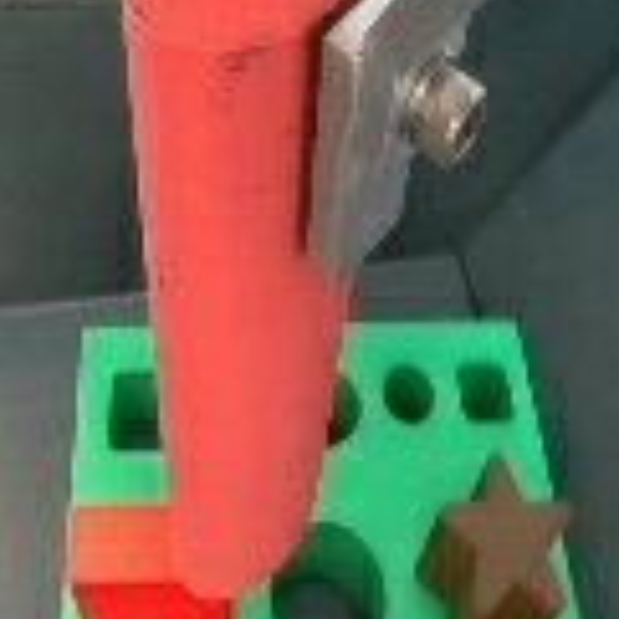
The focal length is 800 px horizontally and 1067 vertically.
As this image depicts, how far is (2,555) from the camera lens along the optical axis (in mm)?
400

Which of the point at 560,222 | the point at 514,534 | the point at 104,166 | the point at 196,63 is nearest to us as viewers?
the point at 196,63

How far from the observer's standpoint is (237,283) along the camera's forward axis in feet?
0.484

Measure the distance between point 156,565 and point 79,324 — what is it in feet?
0.620

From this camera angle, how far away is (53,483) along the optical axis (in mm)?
419

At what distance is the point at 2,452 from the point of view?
424 millimetres

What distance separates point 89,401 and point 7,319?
0.104 meters

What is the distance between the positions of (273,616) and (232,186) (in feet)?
0.980

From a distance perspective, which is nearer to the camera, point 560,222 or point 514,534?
point 514,534

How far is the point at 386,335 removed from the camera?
0.424 meters

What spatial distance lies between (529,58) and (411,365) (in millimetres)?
146

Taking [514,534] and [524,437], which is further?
[524,437]

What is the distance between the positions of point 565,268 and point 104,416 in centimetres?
26.1

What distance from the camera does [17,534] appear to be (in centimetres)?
40.5

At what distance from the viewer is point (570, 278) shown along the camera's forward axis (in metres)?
0.460

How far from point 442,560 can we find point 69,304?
0.250 metres

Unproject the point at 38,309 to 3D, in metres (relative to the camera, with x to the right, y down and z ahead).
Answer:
(-0.162, 0.000, 0.465)

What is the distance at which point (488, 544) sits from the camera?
0.325m

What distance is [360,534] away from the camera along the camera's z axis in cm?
37.5

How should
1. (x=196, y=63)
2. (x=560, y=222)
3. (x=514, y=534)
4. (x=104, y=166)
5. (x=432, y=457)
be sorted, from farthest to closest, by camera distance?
(x=560, y=222) → (x=104, y=166) → (x=432, y=457) → (x=514, y=534) → (x=196, y=63)

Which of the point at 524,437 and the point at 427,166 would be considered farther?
the point at 427,166

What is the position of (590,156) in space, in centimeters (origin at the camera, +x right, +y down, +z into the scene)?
(15.8, -6.5, 46.8)

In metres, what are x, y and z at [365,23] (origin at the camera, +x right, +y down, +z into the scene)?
(0.008, -0.031, 0.116)
